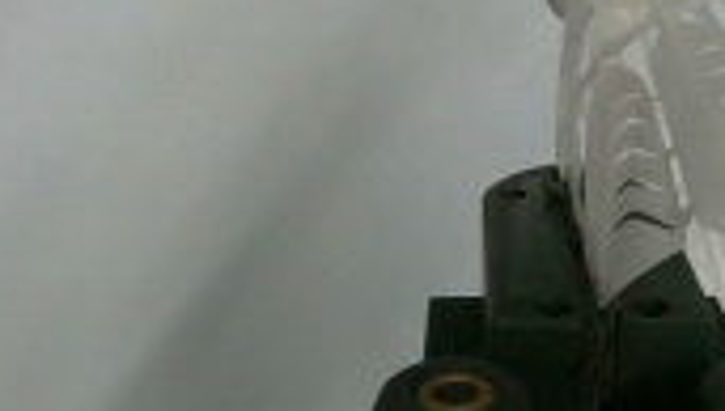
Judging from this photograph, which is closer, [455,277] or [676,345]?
[676,345]

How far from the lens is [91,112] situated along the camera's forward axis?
10.15 inches

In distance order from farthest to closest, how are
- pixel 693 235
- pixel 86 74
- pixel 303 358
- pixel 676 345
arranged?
pixel 86 74
pixel 303 358
pixel 693 235
pixel 676 345

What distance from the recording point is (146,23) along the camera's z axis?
26.4 centimetres

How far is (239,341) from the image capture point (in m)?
0.238

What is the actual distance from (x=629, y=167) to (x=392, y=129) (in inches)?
6.31

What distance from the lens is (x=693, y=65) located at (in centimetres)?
9.2

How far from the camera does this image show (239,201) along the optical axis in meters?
0.248

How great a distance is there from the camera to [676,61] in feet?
0.303

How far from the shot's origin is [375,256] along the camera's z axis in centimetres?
24.2

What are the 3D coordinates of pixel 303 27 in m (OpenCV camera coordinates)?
(-0.016, -0.050, 0.261)

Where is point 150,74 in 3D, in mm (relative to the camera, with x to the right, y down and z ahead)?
(-57, -36, 260)

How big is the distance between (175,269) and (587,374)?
17.7 cm

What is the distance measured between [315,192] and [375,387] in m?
0.054

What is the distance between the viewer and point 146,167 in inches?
9.94

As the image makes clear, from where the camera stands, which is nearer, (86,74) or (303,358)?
(303,358)

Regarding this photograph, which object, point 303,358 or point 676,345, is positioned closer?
point 676,345

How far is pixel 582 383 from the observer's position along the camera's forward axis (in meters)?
0.081

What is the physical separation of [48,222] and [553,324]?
19.5cm

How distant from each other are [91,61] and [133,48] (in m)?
0.012

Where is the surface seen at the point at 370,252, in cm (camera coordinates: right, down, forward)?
(0.3, 1.2, 24.3)

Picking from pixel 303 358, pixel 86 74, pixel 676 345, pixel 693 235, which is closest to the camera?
pixel 676 345
